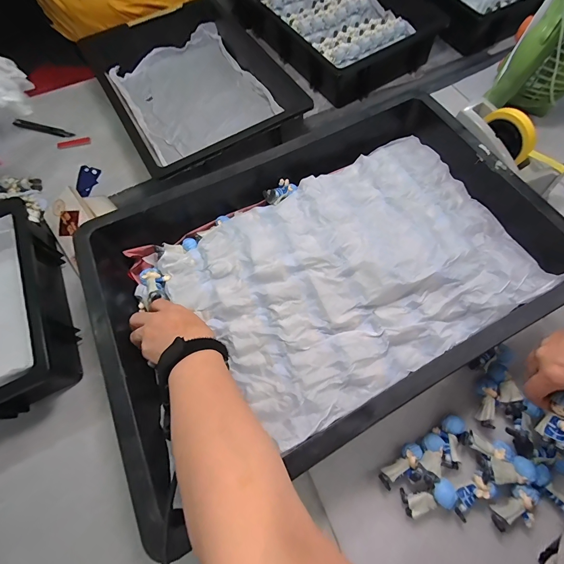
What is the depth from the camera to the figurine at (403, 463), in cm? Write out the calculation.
Edge pixels: (420, 446), (383, 484)
Actual span across the line of sight ≈ 6.7 cm
Apparent span = √((420 - 383)² + (484 - 446)²) = 53 px
Focal length ≈ 300 px
Distance from the camera = focal length × actual span / apparent span = 300 × 6.7 / 53 = 37.9 cm
